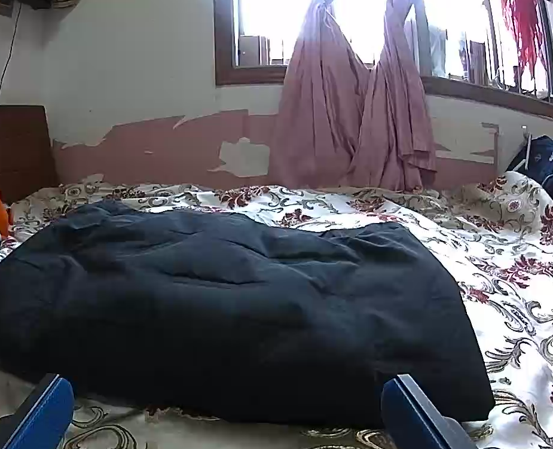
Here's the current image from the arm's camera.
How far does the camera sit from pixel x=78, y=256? 37.1 cm.
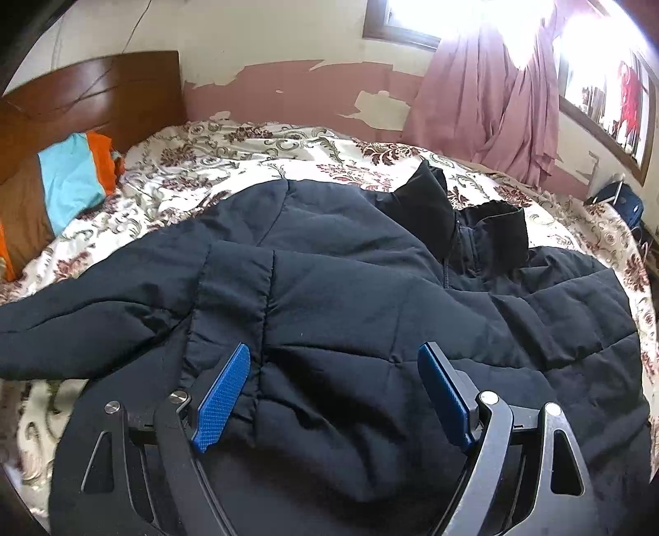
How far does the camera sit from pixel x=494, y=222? 28.5 cm.
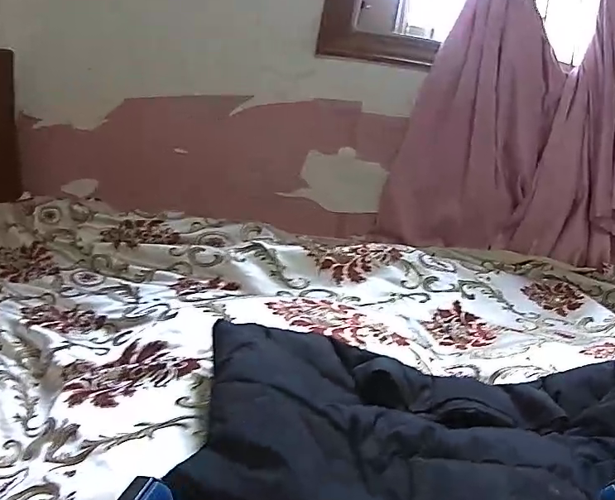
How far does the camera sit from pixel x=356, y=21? 121.7 cm.
